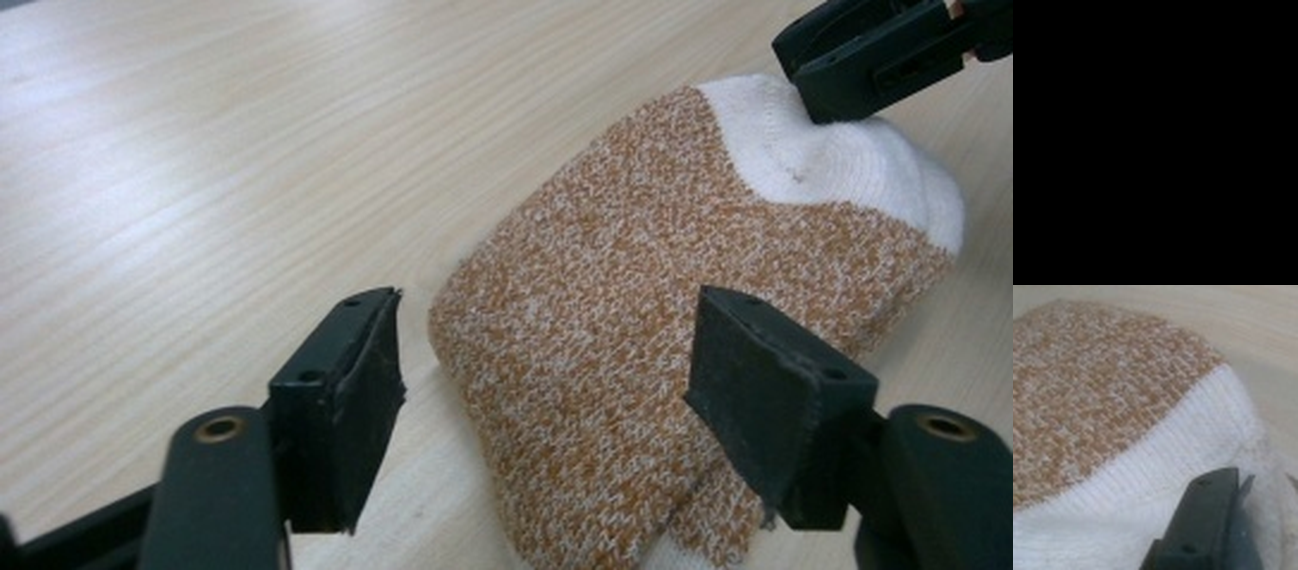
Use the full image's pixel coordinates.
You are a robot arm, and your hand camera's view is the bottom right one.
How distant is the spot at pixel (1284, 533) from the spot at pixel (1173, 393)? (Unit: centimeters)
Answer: About 5.3 cm apart.
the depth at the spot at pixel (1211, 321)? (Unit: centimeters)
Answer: It's 22.0 cm away.
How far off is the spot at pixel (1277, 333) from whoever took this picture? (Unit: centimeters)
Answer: Estimated at 20.1 cm.
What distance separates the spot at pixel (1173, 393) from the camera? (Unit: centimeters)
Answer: The spot at pixel (1173, 393) sits about 13.2 cm away.
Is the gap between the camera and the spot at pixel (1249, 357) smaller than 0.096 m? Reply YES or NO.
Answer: NO.
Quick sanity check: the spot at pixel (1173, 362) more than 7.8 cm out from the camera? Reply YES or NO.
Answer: YES.
